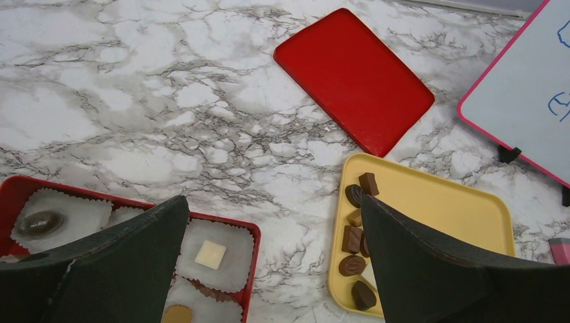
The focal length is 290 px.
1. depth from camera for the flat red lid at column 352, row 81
19.8 inches
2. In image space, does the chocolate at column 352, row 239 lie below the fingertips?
yes
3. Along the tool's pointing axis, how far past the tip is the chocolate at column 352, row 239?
3.6 inches
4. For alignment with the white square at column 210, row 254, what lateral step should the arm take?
3.1 inches to the left
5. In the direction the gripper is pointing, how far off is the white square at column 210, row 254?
2.1 inches
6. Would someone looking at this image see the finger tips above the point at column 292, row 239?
yes
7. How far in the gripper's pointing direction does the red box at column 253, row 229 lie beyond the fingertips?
3.1 inches
